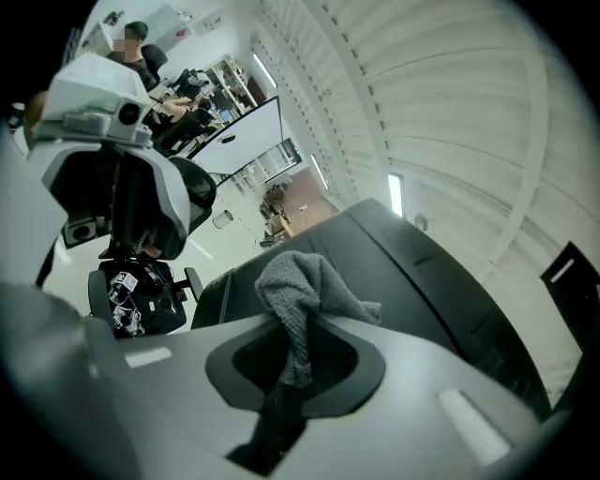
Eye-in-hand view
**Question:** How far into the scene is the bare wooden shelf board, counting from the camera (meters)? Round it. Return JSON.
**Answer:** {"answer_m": null}

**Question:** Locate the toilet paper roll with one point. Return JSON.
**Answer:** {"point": null}

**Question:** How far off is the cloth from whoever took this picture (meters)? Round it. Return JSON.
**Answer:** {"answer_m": 0.10}

